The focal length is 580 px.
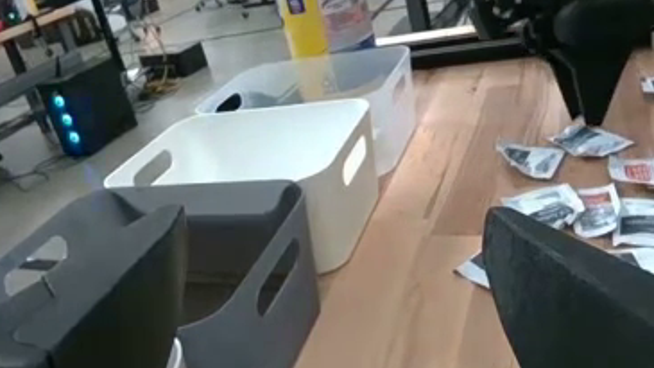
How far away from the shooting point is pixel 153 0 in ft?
17.83

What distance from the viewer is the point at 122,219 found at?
0.44 meters

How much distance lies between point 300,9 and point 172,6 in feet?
17.53

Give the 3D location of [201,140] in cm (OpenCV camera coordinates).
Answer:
(-12.1, -4.2, 55.0)

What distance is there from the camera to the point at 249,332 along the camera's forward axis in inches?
11.65

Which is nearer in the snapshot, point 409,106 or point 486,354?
point 486,354

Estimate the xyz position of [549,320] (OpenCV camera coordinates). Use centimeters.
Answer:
(3.3, 2.0, 8.9)

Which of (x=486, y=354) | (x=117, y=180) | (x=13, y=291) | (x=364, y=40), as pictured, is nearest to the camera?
(x=486, y=354)

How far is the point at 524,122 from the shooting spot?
562 millimetres

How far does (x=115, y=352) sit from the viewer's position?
0.07m

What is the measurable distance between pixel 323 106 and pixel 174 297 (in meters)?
0.40

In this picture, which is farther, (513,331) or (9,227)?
(9,227)

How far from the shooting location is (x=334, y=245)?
1.351 ft

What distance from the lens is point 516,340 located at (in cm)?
9.8

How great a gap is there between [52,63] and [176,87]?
3.369 ft

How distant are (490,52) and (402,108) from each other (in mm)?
246

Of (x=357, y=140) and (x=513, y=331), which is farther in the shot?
(x=357, y=140)

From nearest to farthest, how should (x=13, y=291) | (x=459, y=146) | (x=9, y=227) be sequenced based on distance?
(x=13, y=291) < (x=459, y=146) < (x=9, y=227)

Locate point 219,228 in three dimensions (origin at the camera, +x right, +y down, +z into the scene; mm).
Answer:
(-77, 31, 412)

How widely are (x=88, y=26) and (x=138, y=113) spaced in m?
0.67

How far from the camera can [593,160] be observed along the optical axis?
1.550ft

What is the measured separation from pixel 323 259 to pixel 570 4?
263 millimetres

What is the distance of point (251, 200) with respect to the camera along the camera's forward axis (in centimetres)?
39.2
